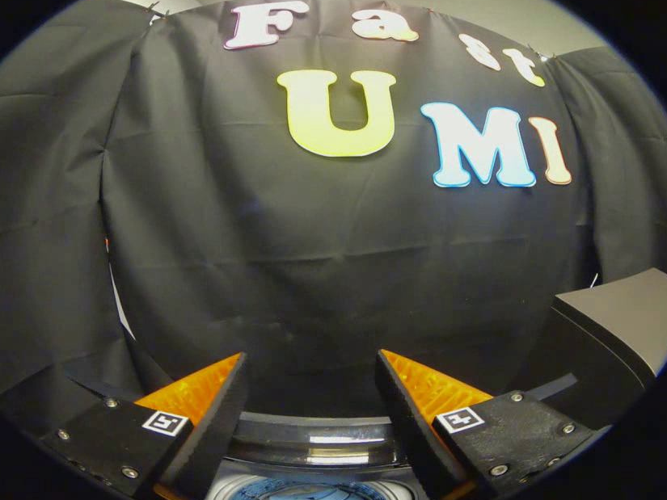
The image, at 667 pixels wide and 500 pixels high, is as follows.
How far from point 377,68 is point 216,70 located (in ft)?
1.53

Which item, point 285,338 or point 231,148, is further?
point 285,338

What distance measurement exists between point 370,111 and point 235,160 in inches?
15.25

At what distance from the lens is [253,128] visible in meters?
0.56

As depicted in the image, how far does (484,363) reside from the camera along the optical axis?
751 millimetres

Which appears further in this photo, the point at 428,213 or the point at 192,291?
the point at 428,213

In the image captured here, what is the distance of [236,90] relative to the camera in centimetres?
52.2

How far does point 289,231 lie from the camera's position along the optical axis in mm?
621

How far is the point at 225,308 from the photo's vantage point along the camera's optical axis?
2.023 ft

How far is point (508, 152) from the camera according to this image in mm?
611

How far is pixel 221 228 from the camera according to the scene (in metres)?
0.59

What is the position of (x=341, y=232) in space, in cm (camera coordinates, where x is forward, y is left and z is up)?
(64.8, -2.0, 5.1)

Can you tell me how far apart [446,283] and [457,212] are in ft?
0.76

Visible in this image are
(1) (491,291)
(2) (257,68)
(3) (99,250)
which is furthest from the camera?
(1) (491,291)

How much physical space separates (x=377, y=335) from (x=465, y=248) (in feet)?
1.26

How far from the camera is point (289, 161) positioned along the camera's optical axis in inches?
23.60

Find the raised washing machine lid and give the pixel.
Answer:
[618,321]

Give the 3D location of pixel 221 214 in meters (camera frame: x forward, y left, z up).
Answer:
(0.580, 0.267, 0.098)
